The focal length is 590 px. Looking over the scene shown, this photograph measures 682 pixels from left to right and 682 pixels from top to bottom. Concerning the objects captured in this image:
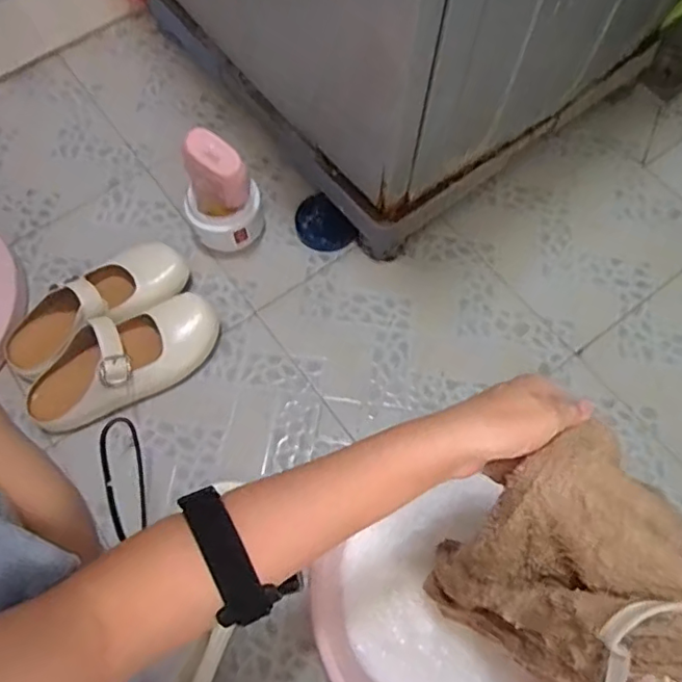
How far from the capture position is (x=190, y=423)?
0.74 metres

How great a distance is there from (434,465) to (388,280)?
49.6 cm

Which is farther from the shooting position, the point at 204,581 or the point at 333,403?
the point at 333,403

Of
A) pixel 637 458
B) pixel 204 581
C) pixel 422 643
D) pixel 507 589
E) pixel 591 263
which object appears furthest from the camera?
pixel 591 263

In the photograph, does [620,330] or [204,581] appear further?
[620,330]

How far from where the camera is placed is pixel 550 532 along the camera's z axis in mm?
387

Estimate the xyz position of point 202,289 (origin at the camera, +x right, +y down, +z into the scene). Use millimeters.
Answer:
(-192, -71, 814)

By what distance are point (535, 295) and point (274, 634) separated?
53.8 cm

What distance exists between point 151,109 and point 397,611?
0.82 metres

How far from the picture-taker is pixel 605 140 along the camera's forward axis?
3.017 ft

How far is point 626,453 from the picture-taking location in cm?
72.7

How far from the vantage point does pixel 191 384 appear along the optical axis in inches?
29.87

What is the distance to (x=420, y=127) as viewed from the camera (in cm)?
62.4

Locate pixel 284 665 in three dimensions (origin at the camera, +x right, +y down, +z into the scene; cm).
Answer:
(-6.1, 35.2, 63.6)

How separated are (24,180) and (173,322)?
35.8 centimetres

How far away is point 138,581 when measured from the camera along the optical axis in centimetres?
29.4

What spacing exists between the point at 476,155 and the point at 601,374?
0.33m

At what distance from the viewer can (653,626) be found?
1.207 ft

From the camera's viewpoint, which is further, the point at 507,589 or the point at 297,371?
the point at 297,371

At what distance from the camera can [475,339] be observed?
79.0 centimetres

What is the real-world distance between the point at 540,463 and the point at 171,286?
0.55 m

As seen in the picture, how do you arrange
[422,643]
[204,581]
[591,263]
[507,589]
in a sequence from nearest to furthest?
[204,581]
[507,589]
[422,643]
[591,263]

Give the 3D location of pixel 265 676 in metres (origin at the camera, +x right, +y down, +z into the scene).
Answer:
(-0.081, 0.361, 0.632)
